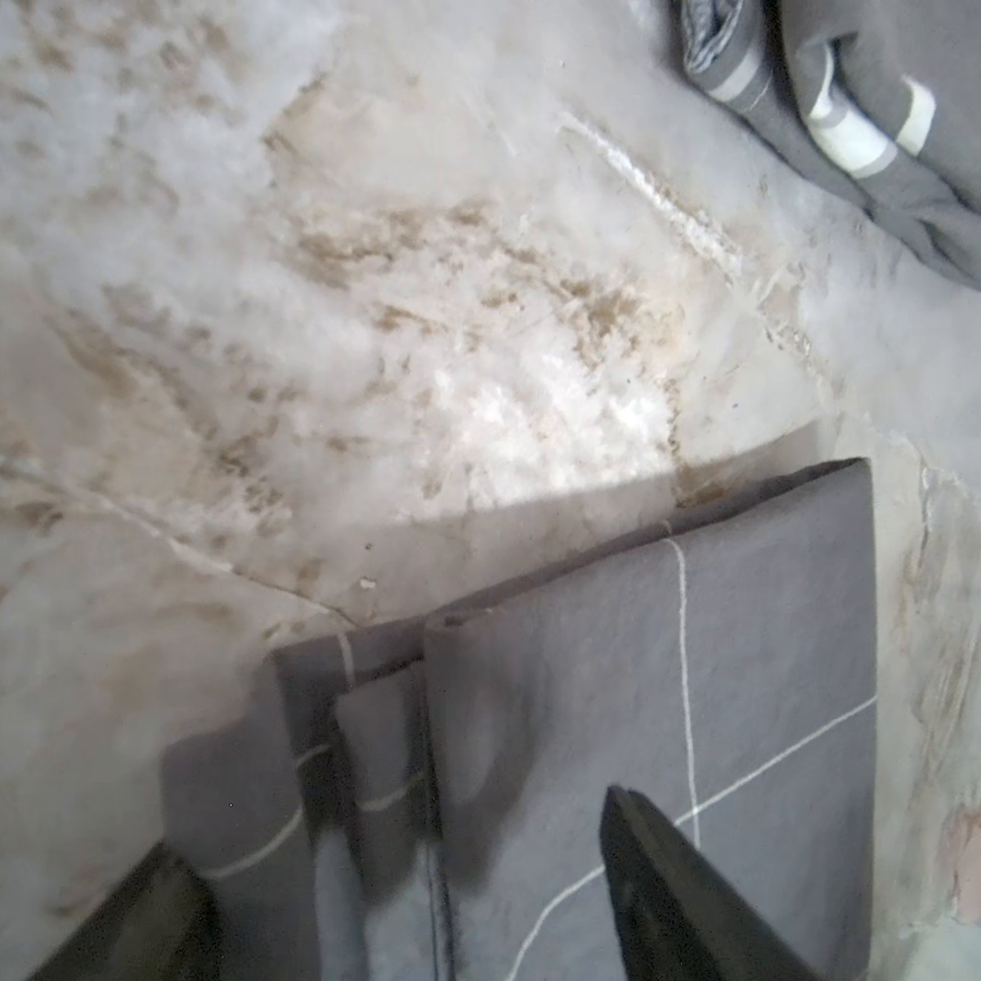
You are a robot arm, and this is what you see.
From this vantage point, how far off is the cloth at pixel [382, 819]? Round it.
approx. 9 cm
